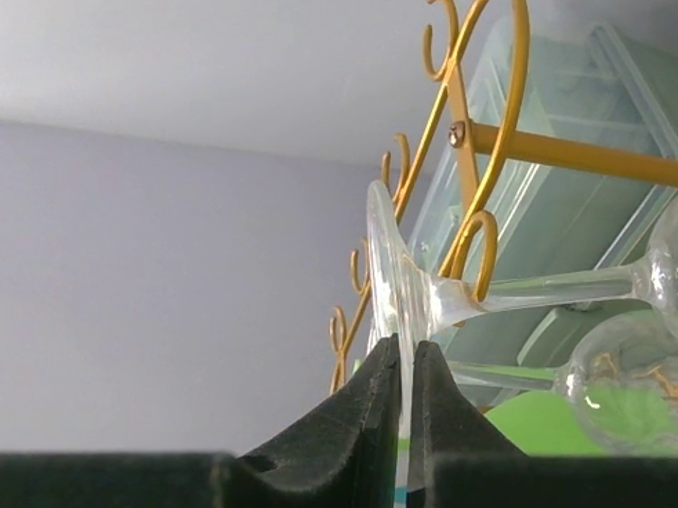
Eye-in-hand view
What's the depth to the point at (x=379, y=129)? 856 mm.
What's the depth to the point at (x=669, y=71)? 504 mm.
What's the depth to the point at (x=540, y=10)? 543 mm.
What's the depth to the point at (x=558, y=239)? 475 mm.
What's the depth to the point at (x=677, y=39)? 544 mm.
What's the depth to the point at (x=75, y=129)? 924 mm.
